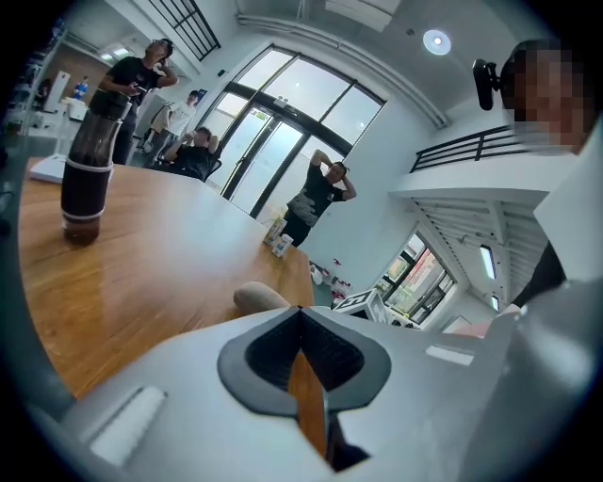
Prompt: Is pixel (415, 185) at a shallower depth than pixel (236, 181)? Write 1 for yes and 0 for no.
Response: 1

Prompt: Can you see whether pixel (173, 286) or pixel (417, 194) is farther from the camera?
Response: pixel (417, 194)

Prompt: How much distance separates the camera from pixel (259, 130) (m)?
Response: 2.62 meters

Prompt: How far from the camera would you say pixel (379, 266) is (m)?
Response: 2.92 meters

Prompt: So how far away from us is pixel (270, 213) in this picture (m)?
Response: 3.11 meters

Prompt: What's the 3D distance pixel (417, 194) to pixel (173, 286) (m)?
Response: 2.99 meters

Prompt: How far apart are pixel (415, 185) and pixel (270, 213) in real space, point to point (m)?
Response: 2.91 meters

